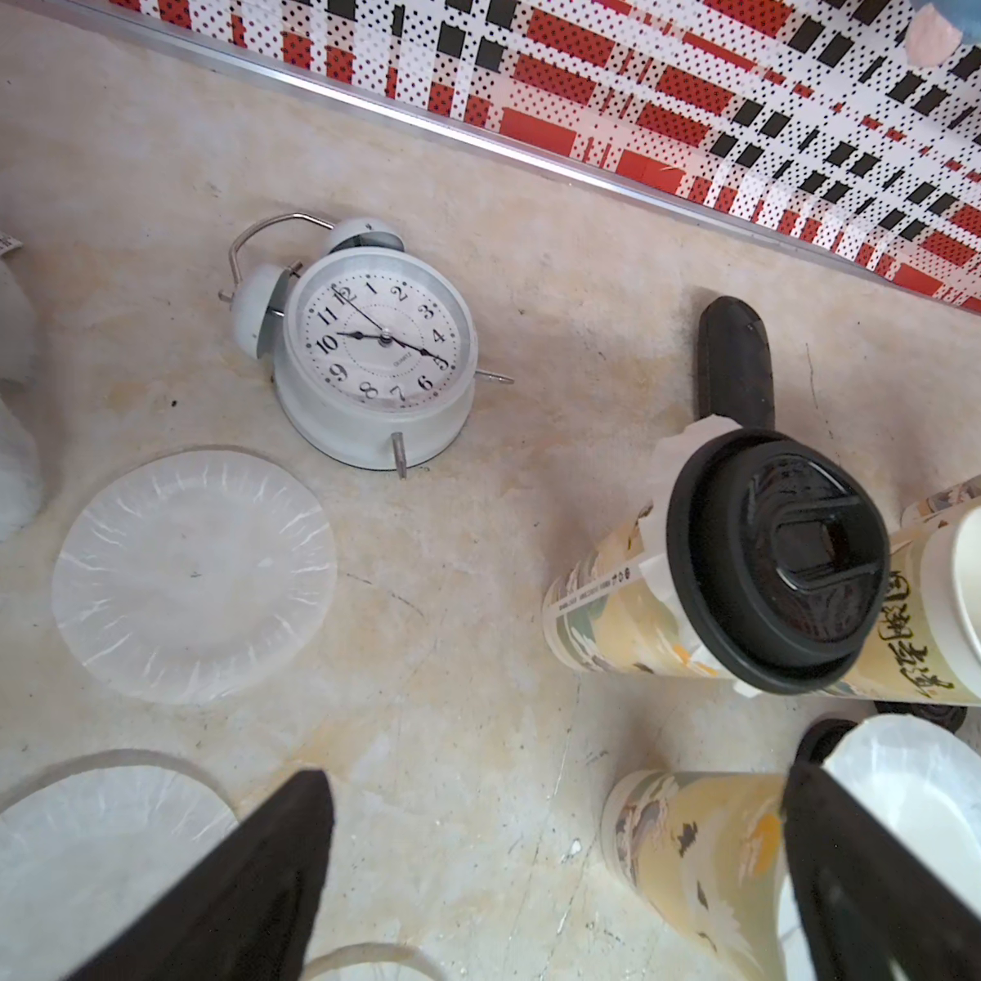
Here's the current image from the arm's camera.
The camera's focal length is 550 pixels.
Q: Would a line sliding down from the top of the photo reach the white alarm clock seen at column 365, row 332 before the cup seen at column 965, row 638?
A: Yes
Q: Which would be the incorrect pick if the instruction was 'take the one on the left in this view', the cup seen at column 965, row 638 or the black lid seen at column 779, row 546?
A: The cup
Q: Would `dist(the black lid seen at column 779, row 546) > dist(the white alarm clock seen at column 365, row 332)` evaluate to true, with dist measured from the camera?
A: No
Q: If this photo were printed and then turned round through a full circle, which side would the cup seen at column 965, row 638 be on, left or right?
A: Right
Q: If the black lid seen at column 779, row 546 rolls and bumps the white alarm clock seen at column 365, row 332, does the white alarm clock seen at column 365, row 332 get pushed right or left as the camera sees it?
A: Left
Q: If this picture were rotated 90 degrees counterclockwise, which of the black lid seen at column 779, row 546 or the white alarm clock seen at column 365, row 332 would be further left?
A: The white alarm clock
